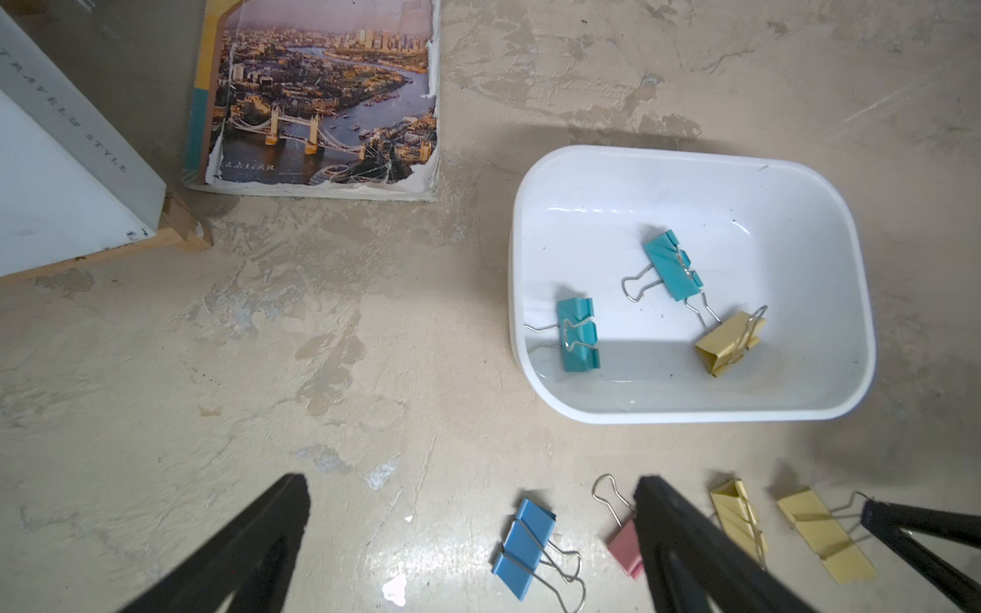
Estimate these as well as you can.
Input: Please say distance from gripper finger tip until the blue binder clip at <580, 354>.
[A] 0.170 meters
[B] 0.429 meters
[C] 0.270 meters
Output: [A] 0.170 meters
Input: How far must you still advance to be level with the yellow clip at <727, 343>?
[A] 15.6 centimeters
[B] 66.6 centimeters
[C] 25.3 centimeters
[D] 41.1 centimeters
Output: [A] 15.6 centimeters
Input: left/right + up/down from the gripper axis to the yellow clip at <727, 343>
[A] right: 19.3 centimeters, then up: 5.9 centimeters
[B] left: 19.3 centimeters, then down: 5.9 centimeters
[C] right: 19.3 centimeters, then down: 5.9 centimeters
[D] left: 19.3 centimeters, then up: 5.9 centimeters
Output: [C] right: 19.3 centimeters, then down: 5.9 centimeters
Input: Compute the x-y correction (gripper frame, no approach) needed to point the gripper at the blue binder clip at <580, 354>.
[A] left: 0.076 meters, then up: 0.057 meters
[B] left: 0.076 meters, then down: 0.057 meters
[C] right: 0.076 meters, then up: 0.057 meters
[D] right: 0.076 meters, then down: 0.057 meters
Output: [D] right: 0.076 meters, then down: 0.057 meters
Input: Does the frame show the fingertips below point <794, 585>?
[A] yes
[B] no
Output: [B] no
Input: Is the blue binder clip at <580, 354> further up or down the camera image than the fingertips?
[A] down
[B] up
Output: [B] up
